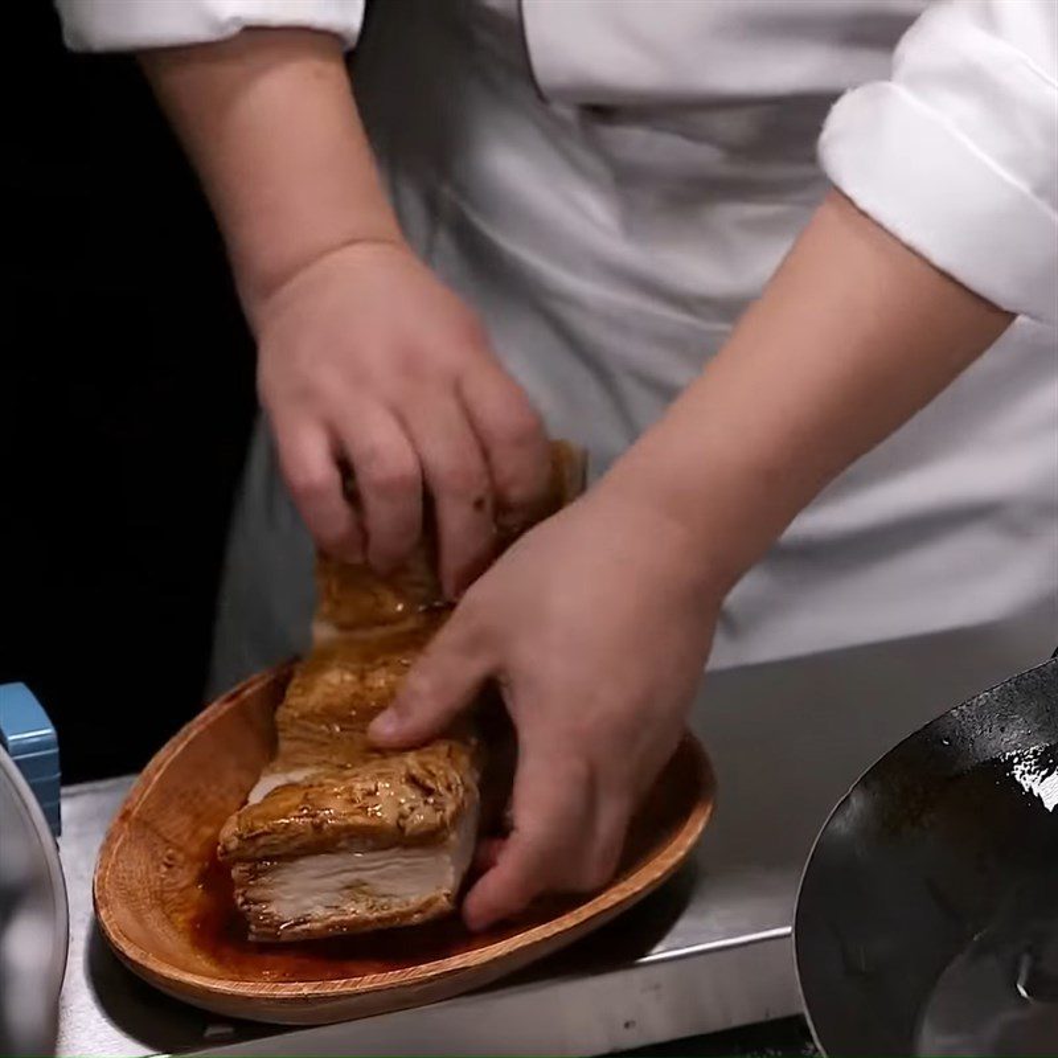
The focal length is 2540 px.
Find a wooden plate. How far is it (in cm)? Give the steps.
Location: (343, 972)
Edge pixels: (94, 888), (655, 888)
Size in the image = 655 - 94 = 561 px
Actual size ≈ 20.9 cm
Distance from the camera = focal length × actual size / size in the image = 2540 × 20.9 / 561 = 94.6 cm
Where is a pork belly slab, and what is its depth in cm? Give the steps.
Location: (349, 788)
Edge pixels: (302, 939), (556, 443)
Size in the image = √((556 - 302)² + (939 - 443)²) = 557 px
Actual size ≈ 20.7 cm
Distance from the camera = focal length × actual size / size in the image = 2540 × 20.7 / 557 = 94.4 cm
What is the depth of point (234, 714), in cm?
103.9
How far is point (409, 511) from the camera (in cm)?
101.5
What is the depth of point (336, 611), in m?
1.068
